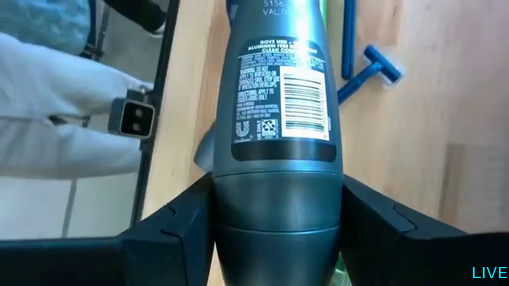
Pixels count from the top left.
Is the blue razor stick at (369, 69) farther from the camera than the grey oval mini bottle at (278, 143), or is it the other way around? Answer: blue razor stick
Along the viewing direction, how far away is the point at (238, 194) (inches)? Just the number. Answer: 3.0
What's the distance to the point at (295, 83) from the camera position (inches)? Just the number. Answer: 3.1
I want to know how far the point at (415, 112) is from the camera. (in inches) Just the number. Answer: 8.4
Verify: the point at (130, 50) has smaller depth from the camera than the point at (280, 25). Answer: no
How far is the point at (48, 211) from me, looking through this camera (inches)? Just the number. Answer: 74.1
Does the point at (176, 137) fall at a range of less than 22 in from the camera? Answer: yes
